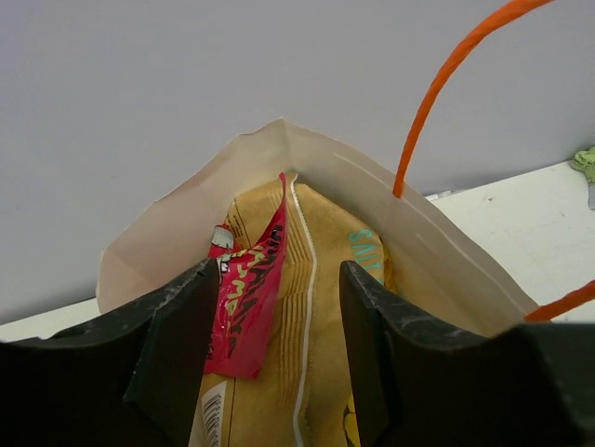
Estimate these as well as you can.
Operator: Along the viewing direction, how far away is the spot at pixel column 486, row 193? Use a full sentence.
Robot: The spot at pixel column 486, row 193 lies at roughly 45.8 cm from the camera.
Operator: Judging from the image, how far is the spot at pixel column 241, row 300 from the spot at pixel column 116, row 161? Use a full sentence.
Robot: The distance from the spot at pixel column 241, row 300 to the spot at pixel column 116, row 161 is 20.0 cm.
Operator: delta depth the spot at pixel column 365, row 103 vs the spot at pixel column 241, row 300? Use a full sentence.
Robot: From the viewpoint, the spot at pixel column 365, row 103 is farther than the spot at pixel column 241, row 300 by approximately 14.7 cm.
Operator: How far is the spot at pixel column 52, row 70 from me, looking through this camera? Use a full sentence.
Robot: Relative to the camera, the spot at pixel column 52, row 70 sits at a depth of 22.8 cm.
